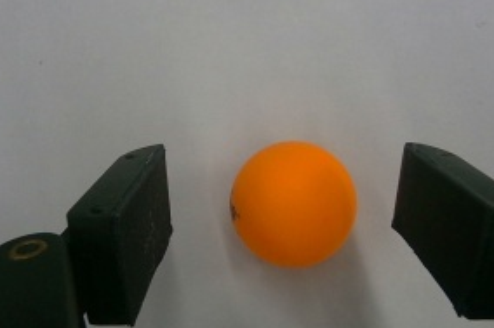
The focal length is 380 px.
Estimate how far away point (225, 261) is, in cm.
14.0
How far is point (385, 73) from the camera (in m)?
0.15
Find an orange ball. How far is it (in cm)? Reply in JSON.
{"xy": [294, 198], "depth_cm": 10.9}
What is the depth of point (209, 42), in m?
0.16
